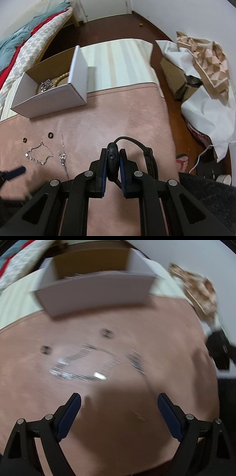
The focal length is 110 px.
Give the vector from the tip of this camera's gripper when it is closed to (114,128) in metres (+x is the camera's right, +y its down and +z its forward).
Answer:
(-0.001, -0.025, 0.068)

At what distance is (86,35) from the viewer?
48.40 inches

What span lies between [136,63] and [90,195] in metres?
0.270

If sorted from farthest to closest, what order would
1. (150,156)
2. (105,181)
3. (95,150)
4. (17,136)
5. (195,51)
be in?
(195,51) > (17,136) > (95,150) > (150,156) > (105,181)

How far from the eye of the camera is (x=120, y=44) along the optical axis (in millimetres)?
288

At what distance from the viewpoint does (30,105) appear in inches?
7.07

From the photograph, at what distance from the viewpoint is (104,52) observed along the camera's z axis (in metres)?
0.282

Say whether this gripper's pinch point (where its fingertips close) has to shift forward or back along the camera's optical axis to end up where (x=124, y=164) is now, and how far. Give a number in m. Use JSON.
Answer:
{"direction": "back", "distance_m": 0.035}

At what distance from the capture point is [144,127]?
18.8cm

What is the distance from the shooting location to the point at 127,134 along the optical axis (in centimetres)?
18.8

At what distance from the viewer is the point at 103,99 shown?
0.723 ft

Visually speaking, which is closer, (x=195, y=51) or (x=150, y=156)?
(x=150, y=156)

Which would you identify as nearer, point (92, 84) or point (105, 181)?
point (105, 181)

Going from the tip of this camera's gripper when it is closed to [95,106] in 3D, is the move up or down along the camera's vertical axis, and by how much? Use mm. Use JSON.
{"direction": "up", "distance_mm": 64}

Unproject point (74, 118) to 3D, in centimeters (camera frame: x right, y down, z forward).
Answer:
(-8.8, 0.1, 21.3)

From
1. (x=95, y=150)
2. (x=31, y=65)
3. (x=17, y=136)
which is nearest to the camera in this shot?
(x=95, y=150)

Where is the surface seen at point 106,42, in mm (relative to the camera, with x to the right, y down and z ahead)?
(-36, -247, 305)

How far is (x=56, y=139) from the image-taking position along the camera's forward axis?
0.201 meters

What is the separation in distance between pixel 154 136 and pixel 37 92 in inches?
13.15

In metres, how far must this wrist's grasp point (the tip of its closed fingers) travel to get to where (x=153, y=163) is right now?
0.052

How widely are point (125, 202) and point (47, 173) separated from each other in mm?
162

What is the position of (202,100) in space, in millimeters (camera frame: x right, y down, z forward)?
(454, -101, 472)

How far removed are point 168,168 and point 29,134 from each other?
1.029ft

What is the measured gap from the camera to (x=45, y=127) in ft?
0.710

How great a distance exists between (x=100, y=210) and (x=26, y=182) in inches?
7.89

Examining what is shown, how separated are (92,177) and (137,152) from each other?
0.375ft

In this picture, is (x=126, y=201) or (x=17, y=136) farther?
(x=17, y=136)
